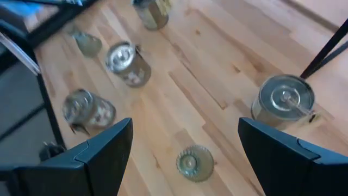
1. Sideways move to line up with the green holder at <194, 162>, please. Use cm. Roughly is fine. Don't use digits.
Two centimetres to the right.
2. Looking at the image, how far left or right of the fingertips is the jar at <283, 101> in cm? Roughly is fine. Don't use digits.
Sixteen centimetres to the right.
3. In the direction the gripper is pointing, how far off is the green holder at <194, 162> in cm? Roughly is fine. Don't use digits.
Thirteen centimetres.
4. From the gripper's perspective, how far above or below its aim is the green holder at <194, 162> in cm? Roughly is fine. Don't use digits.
Fourteen centimetres down.
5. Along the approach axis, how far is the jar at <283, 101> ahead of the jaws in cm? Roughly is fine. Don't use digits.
Fifteen centimetres.
